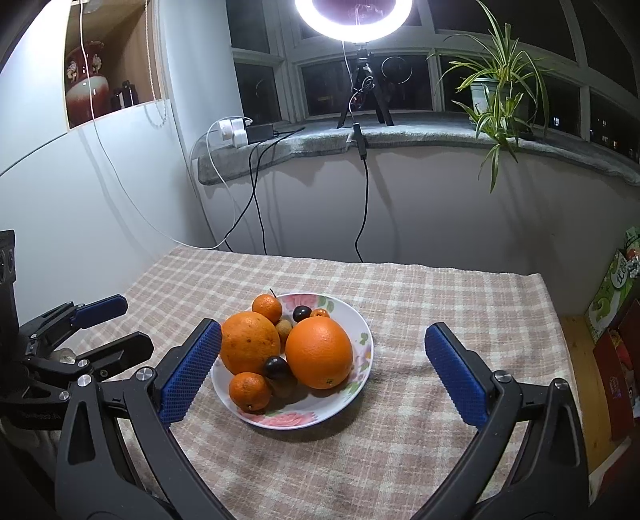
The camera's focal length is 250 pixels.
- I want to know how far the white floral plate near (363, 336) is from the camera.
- 25.1cm.
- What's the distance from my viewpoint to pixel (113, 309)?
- 15.4cm.
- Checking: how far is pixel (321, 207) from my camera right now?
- 54.6cm.
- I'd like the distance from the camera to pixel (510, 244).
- 42.5cm.
